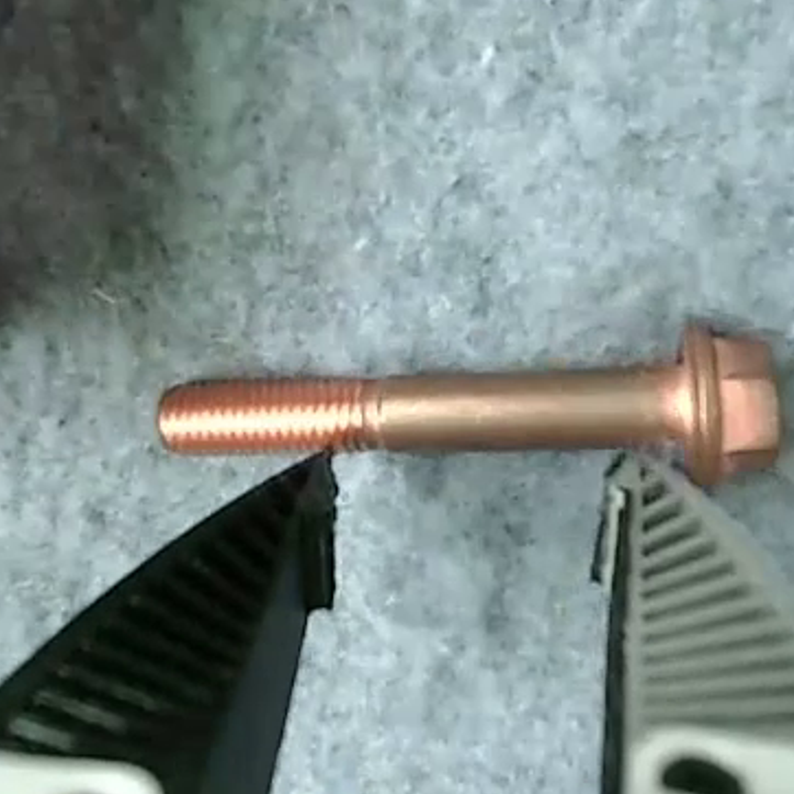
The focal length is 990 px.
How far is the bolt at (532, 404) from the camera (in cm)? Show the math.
True span ~ 7.7 cm
Endpoints: (159, 404), (779, 404)
Span in pixels = 779 - 159 = 620 px
Distance from the camera = focal length * true span / span in pixels = 990 * 7.7 / 620 = 12.3 cm
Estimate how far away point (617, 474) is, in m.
0.120
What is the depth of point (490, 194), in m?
0.116
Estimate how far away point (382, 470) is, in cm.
13.2
